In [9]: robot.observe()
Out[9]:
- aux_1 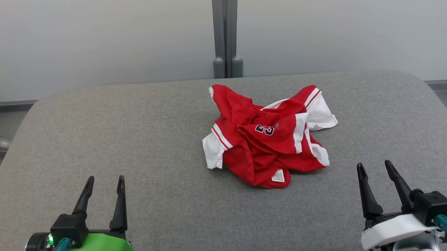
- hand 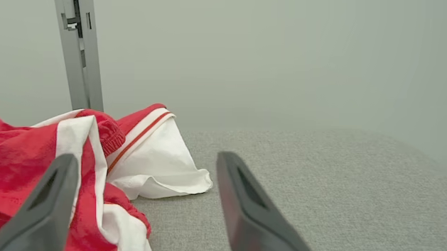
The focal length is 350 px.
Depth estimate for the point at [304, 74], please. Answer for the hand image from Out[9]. roughly 82.5 cm
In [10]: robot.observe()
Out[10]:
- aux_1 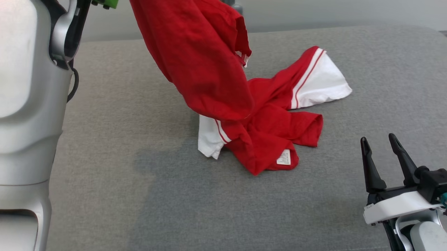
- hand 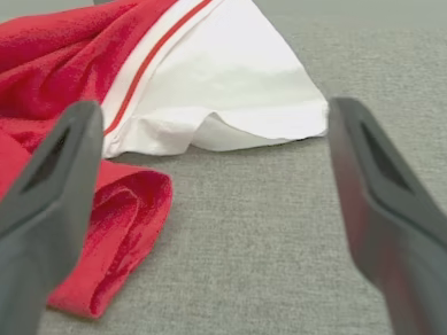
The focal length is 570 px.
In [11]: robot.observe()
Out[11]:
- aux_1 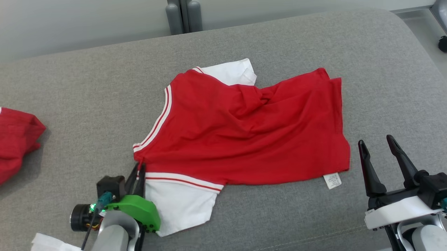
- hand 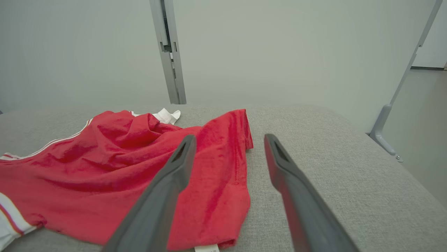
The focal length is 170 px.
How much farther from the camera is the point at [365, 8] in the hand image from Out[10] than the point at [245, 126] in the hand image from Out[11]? 45.6 cm
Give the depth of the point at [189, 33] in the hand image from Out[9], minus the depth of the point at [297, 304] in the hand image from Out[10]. 51.1 cm
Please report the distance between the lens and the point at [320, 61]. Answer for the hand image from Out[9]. roughly 81.8 cm
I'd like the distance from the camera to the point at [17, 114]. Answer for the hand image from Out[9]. roughly 76.0 cm
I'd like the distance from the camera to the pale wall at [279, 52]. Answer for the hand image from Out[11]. roughly 68.0 cm
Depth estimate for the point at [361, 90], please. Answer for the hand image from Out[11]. roughly 75.5 cm
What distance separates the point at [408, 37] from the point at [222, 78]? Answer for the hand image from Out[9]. roughly 38.0 cm
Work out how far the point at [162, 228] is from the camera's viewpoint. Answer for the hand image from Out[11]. roughly 6.2 cm
